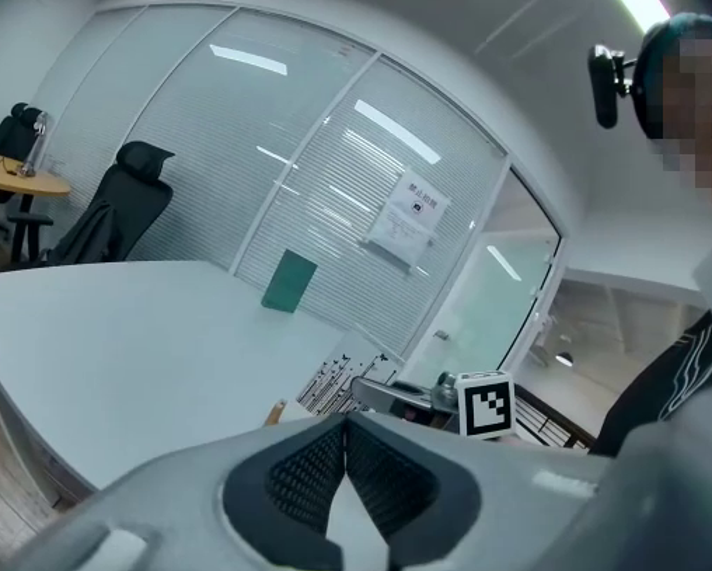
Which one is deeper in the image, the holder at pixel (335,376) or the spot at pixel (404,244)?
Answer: spot at pixel (404,244)
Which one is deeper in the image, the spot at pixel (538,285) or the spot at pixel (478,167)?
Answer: spot at pixel (538,285)
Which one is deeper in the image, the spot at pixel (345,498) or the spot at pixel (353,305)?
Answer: spot at pixel (353,305)
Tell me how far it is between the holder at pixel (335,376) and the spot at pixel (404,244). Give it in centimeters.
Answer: 102.8
